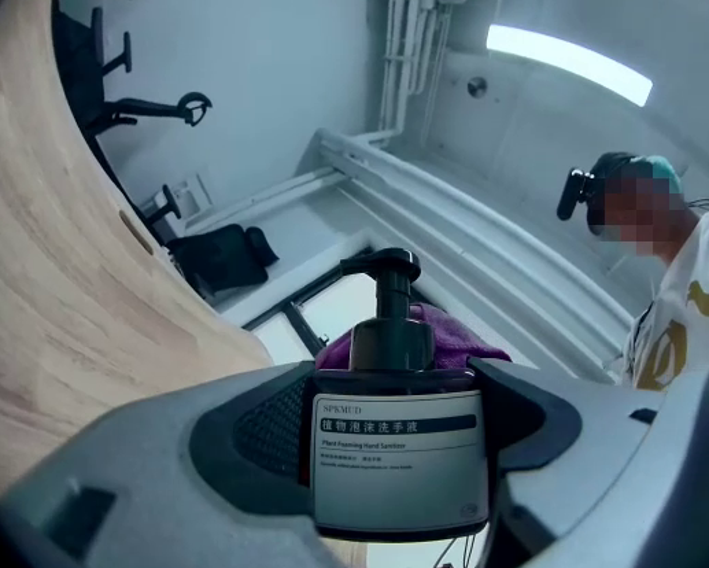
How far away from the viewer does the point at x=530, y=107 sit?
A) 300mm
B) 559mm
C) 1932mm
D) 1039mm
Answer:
D
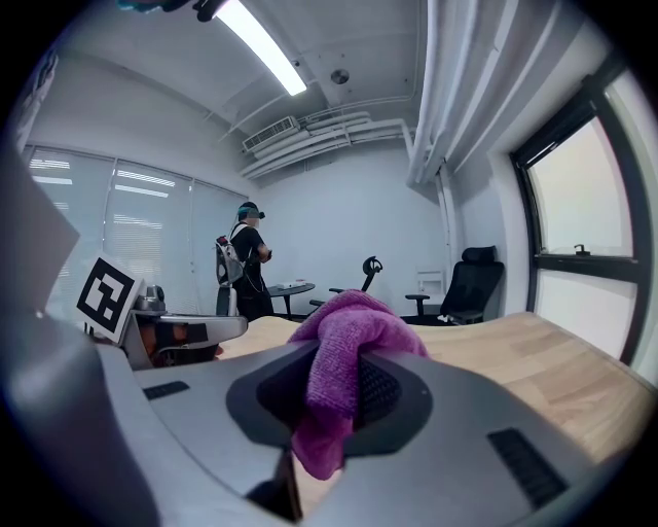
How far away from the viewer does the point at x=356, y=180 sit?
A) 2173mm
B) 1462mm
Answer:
A
